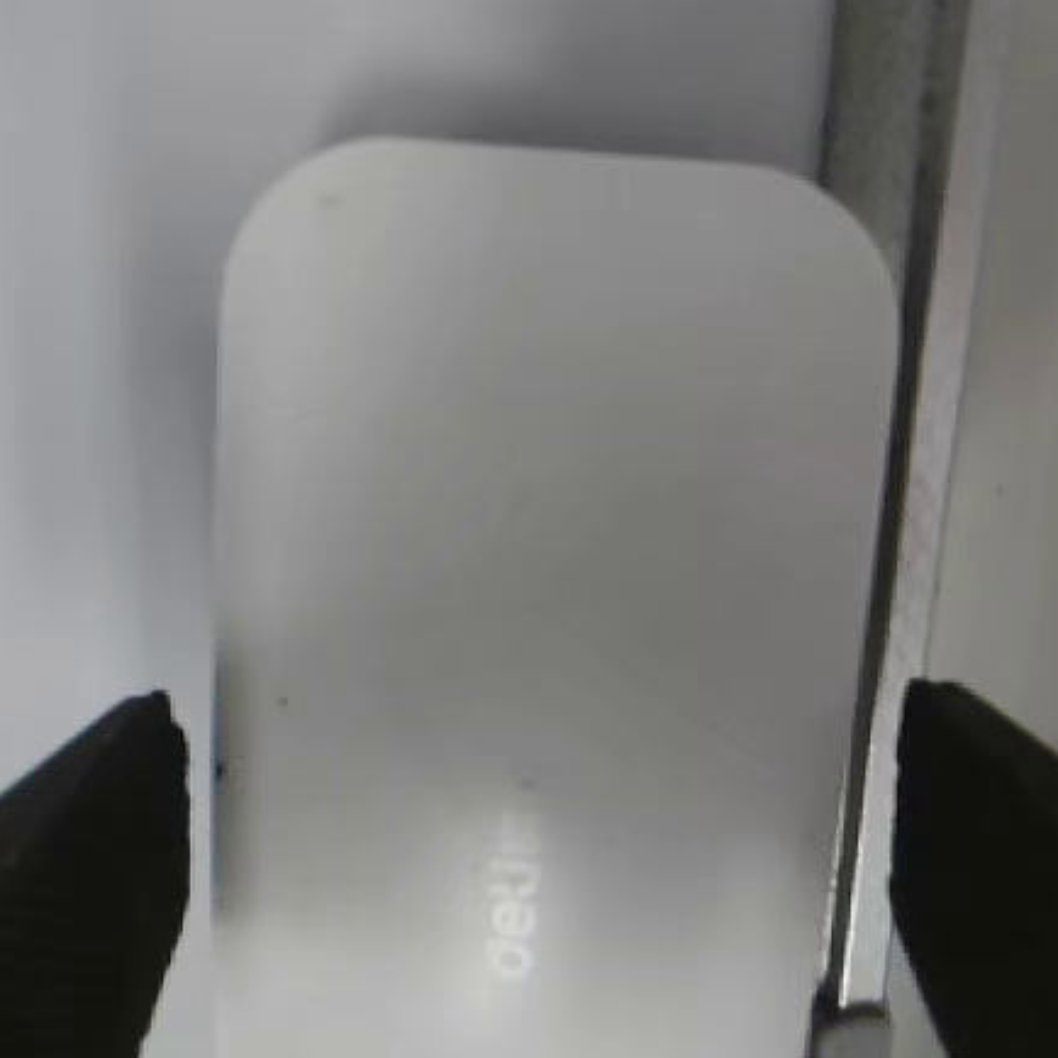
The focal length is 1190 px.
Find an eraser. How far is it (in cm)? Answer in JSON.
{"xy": [542, 537], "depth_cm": 11.5}
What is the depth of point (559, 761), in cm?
12.0
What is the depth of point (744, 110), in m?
0.131
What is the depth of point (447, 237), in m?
0.113
